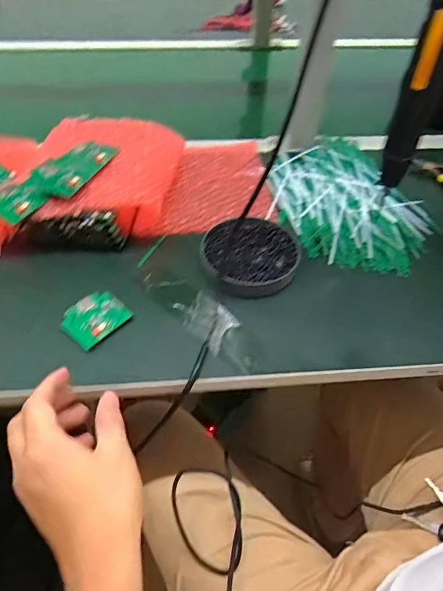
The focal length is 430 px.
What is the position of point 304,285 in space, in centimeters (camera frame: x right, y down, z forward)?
(9.7, -1.2, 50.5)

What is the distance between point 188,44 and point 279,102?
264mm

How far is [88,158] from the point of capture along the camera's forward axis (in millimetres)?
528

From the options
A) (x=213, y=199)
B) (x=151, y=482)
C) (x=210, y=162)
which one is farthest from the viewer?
(x=210, y=162)

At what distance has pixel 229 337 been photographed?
0.45m

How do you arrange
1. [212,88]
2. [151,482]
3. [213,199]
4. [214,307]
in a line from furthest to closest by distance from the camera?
[212,88], [213,199], [151,482], [214,307]

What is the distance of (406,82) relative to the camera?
2.985ft

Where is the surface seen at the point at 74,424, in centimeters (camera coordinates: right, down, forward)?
(-12.5, 11.0, 36.6)

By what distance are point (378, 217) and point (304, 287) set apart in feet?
0.52

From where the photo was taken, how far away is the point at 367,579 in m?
0.44

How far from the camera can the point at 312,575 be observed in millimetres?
457

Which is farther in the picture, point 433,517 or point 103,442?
point 433,517

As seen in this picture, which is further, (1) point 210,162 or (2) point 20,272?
(1) point 210,162

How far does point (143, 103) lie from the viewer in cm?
119.1

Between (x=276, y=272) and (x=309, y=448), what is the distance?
725 millimetres

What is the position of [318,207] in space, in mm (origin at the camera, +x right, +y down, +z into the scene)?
(135, -121, 593)

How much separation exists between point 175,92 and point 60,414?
1008 mm

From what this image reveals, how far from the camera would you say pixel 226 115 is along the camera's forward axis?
1191 millimetres

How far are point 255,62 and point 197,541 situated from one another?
993 millimetres

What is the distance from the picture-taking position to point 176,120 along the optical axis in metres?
1.27

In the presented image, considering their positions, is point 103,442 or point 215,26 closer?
point 103,442

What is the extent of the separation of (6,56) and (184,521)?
1.13 metres

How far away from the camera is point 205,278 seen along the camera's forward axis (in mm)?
489
